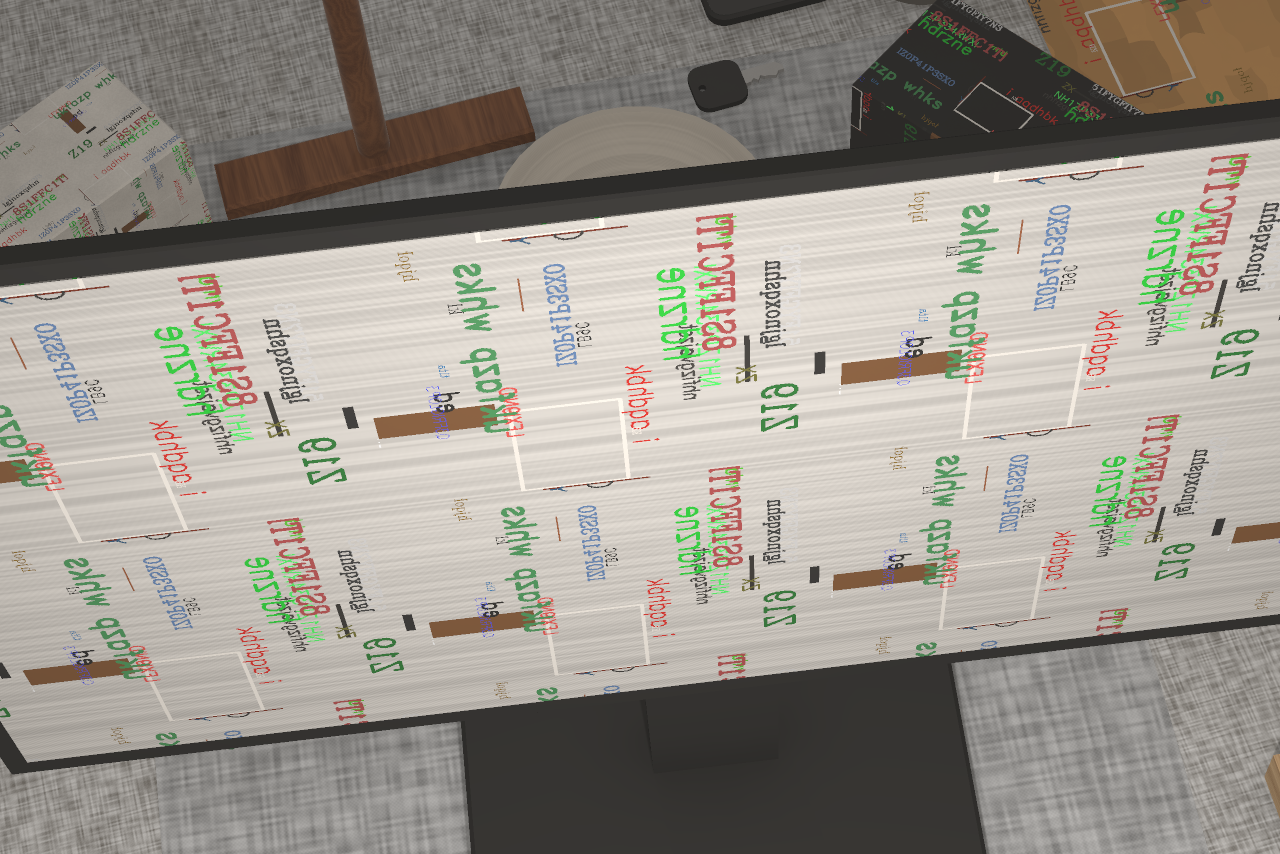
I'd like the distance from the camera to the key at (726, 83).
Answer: 132.9cm
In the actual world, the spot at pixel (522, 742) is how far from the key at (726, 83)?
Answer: 37.7cm
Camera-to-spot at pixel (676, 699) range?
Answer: 107.0cm
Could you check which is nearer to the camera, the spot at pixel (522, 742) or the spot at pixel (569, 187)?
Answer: the spot at pixel (569, 187)
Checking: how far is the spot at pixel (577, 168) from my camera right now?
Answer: 129.8cm
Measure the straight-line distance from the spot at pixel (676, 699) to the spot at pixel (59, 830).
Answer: 29.0cm
